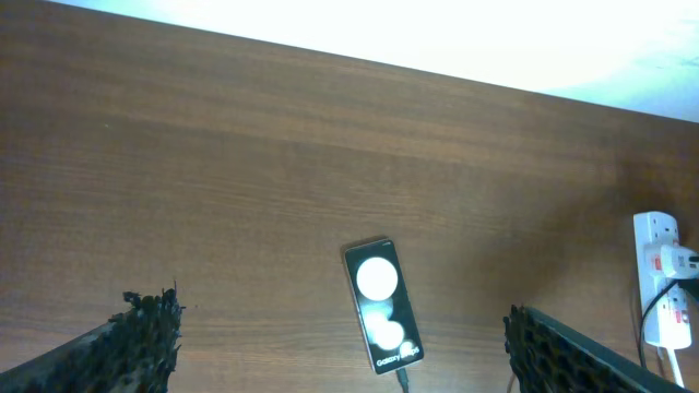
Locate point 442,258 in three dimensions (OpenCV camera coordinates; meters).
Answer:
(0.132, 0.087, 0.507)

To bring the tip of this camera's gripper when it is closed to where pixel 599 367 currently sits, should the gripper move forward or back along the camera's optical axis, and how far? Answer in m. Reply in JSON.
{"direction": "back", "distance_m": 0.031}

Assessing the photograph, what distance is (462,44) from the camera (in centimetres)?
49.8

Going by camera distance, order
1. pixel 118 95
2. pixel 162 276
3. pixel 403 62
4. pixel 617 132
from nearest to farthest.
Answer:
pixel 162 276, pixel 118 95, pixel 403 62, pixel 617 132

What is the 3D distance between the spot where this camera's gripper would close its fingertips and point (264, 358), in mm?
390

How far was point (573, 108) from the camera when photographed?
61.2 centimetres

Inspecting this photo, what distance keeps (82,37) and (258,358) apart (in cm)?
48.0

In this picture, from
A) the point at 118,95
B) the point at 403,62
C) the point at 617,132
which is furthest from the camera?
the point at 617,132

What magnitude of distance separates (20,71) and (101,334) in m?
0.559

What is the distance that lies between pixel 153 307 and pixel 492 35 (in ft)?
1.709

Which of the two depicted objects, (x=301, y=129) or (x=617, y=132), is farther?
(x=617, y=132)

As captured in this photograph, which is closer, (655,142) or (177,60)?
(177,60)

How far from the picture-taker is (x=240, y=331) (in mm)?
434

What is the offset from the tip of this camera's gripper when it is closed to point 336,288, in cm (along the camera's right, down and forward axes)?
(-1.7, 8.7, 37.3)

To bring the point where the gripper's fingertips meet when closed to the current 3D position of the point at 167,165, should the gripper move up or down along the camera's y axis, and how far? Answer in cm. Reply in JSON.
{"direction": "up", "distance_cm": 7.5}

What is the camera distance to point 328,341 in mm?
453

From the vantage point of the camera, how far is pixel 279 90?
509 mm

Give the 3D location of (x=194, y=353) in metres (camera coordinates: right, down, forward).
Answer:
(-0.185, 0.186, 0.419)

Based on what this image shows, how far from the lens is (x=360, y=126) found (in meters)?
0.524

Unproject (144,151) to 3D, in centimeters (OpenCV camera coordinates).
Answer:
(-26.6, -5.9, 45.5)

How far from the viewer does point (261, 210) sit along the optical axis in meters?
0.469

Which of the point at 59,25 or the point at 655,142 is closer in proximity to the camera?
the point at 59,25

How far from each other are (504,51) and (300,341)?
0.487m

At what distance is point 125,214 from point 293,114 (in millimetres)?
252

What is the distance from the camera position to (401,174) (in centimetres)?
52.1

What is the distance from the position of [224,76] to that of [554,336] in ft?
1.691

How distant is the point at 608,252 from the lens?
56.6 centimetres
